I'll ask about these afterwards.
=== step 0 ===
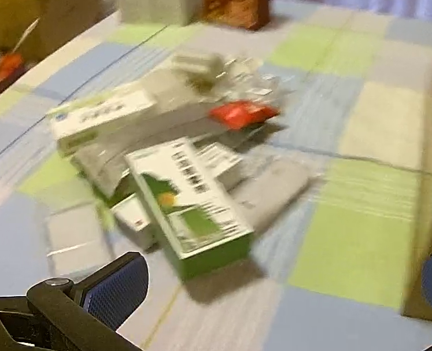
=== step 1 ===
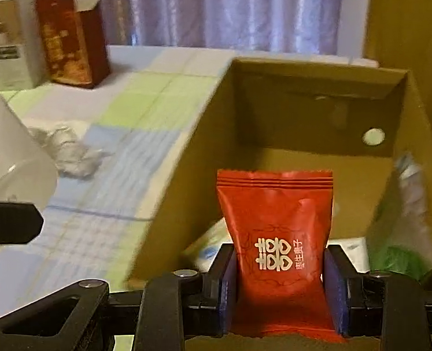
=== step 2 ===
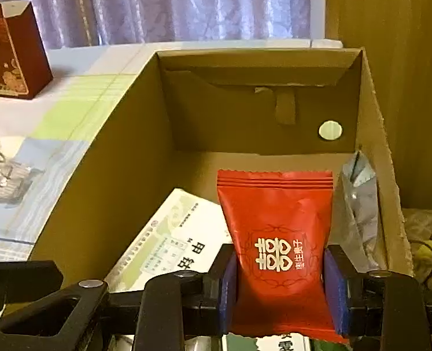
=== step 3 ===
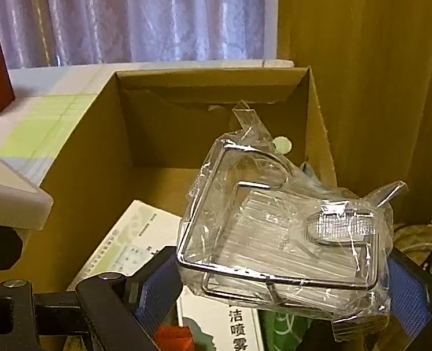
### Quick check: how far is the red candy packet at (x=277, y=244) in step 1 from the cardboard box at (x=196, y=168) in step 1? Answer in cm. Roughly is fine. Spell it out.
twenty-five centimetres

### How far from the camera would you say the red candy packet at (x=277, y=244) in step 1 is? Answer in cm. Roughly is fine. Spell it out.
fourteen centimetres

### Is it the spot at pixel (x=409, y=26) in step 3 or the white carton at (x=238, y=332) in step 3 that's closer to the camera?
the white carton at (x=238, y=332) in step 3

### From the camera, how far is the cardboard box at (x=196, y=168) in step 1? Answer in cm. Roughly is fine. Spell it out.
thirty-nine centimetres

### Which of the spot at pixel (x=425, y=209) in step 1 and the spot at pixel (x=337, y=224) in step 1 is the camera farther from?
the spot at pixel (x=337, y=224) in step 1

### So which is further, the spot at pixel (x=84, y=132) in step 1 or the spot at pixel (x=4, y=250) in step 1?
the spot at pixel (x=84, y=132) in step 1

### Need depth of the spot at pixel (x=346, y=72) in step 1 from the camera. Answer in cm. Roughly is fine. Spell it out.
forty-six centimetres

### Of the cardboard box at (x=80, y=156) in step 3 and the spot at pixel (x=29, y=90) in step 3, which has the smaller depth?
the cardboard box at (x=80, y=156) in step 3

